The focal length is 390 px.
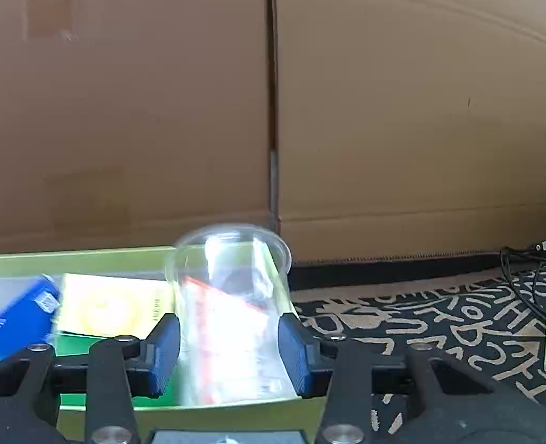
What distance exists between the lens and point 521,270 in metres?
0.41

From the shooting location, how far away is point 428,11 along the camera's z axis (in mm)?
305

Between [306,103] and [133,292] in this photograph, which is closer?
[133,292]

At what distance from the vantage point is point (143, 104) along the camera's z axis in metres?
0.28

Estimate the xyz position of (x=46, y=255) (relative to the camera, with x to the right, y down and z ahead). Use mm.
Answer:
(-155, 23, 240)

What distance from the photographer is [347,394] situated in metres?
0.07

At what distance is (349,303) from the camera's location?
0.34 meters

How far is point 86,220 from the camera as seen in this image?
292mm

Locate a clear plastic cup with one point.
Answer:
(231, 312)

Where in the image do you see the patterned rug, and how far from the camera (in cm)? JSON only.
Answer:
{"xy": [468, 334], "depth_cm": 29.7}

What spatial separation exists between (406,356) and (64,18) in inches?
11.95

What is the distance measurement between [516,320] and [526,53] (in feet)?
0.92

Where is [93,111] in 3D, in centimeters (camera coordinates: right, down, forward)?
(-13.4, -8.5, 26.8)

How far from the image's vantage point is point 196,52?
0.902 feet

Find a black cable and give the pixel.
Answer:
(533, 281)

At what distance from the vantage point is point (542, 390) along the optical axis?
0.729ft

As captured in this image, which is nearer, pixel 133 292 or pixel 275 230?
pixel 133 292

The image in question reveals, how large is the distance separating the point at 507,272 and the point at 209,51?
0.39m

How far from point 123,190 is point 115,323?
14.1 cm

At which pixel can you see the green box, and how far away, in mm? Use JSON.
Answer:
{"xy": [47, 260], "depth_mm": 240}
